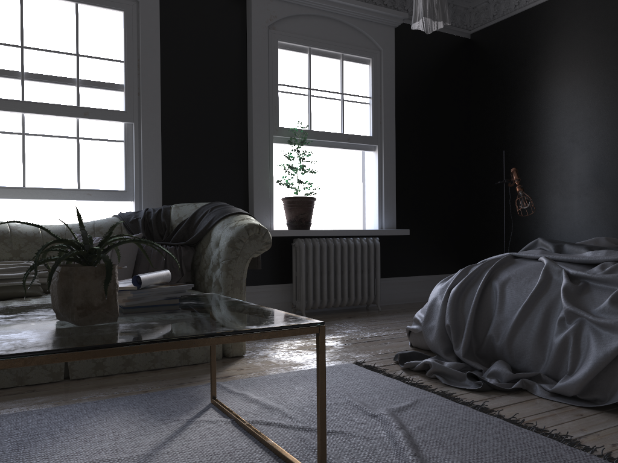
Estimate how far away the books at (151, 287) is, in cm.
226.4
